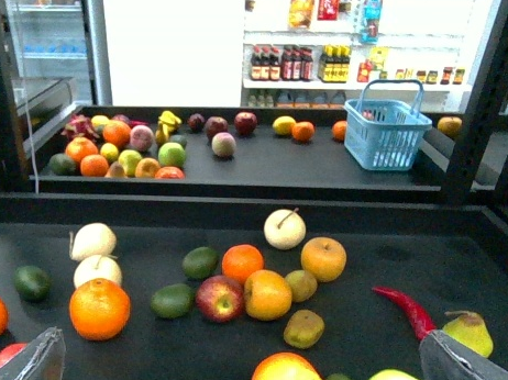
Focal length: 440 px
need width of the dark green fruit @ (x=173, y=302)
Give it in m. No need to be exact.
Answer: About 0.07 m.
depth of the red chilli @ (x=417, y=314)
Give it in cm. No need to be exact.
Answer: About 72 cm.
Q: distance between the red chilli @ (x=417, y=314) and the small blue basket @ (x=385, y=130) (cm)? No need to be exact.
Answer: About 78 cm.
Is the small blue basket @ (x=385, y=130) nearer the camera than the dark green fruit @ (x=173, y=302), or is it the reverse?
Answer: The dark green fruit.
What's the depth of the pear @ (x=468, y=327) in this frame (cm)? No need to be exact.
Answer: About 63 cm.
